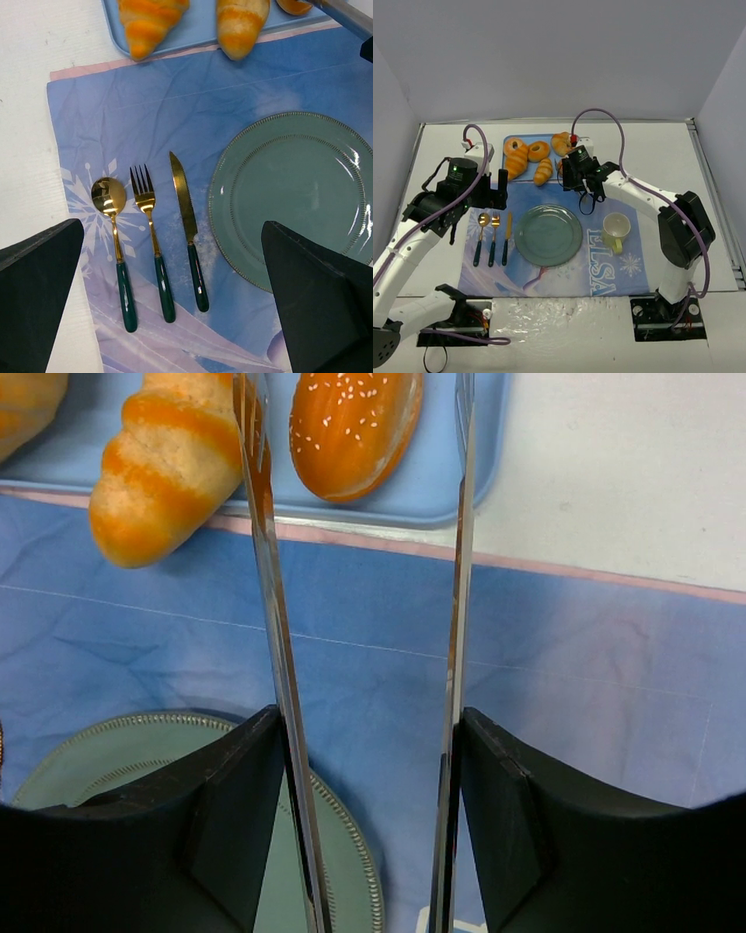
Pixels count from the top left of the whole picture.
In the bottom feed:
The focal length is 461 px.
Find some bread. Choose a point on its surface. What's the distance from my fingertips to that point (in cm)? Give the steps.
Where the fingertips would meet: pixel (368, 715), depth: about 14.9 cm
Bread: pixel (355, 432), depth: about 18.8 cm
Forward = object depth - fingertip depth = 18.8 - 14.9 = 3.9 cm
Right of the fingertips: about -0.5 cm
Down from the fingertips: about -11.1 cm
Straight-line distance = sqrt(forward^2 + right^2 + down^2) = sqrt(3.9^2 + (-0.5)^2 + (-11.1)^2) = 11.8 cm
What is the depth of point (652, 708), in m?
0.227
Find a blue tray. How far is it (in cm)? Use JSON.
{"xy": [438, 480], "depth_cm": 22.6}
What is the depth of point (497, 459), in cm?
22.1
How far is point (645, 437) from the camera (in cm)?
21.7
